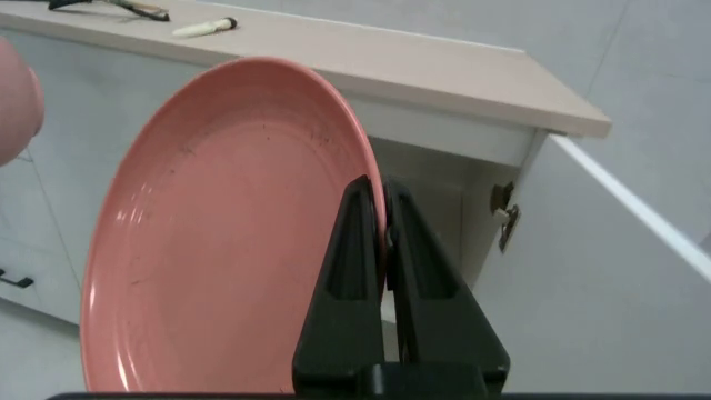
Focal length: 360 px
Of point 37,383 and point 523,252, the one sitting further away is point 37,383.
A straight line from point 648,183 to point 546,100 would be 75 cm long.
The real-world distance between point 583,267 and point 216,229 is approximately 25 cm.
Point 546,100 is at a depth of 38 cm.
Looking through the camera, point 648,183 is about 89 cm away.
